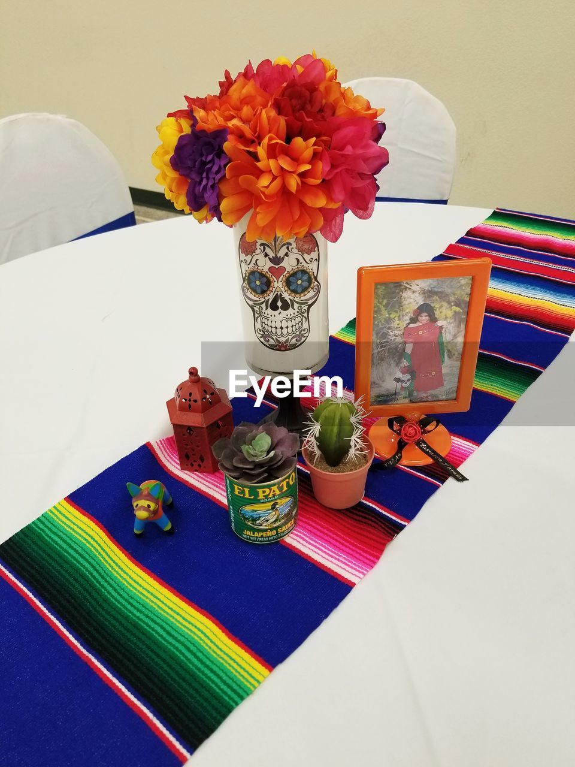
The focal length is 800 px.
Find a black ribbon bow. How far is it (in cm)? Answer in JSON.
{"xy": [420, 443], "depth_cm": 80.4}
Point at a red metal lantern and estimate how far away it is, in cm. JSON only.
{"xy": [199, 421], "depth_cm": 77.1}
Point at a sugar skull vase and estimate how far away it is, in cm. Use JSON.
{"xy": [283, 302], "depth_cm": 77.9}
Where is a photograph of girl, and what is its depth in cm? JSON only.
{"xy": [418, 340], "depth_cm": 80.2}
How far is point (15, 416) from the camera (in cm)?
89.4
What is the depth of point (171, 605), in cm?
68.4
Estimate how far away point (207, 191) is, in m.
0.713
